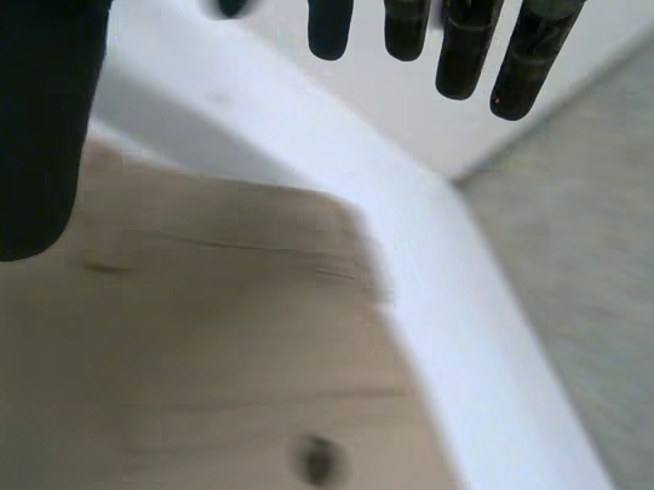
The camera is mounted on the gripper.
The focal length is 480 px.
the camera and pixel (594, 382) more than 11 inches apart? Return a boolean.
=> true
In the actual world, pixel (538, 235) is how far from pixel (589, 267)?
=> 4.0 inches
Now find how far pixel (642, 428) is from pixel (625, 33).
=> 23.5 inches
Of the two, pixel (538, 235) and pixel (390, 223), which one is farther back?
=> pixel (538, 235)
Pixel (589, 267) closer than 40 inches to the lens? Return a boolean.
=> true
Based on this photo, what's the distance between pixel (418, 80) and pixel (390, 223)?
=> 11.0 inches
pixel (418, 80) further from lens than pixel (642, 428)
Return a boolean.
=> true
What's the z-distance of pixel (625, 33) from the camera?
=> 30.1 inches
